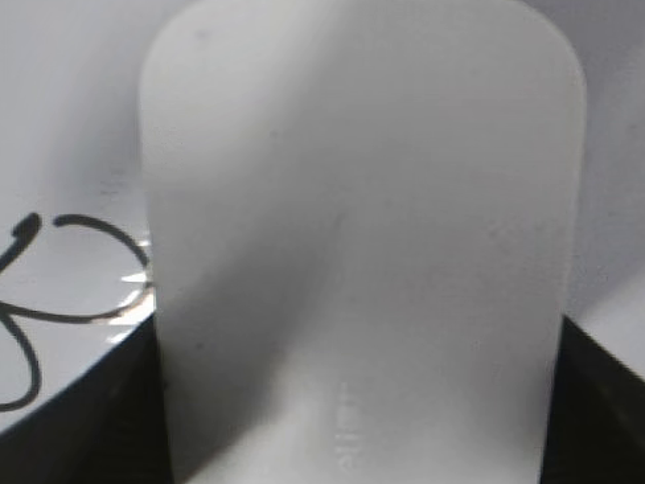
The real-world distance between the spot at pixel (x=287, y=155) and the eraser seen at (x=361, y=261) is approximately 1.8 centimetres.
The real-world distance between the spot at pixel (x=206, y=155) and the spot at pixel (x=473, y=232) is approximately 3.9 centimetres.
The real-world distance between the spot at pixel (x=600, y=479) and the spot at pixel (x=451, y=87) is approximately 5.3 centimetres.
The real-world distance between the spot at pixel (x=609, y=86) and the spot at pixel (x=558, y=394) is approximately 7.2 centimetres.
The eraser seen at (x=361, y=261) lies at roughly 9.3 centimetres from the camera.
The camera depth at the spot at pixel (x=558, y=394) is 9.5 centimetres.
The camera depth at the spot at pixel (x=287, y=155) is 9.0 centimetres.
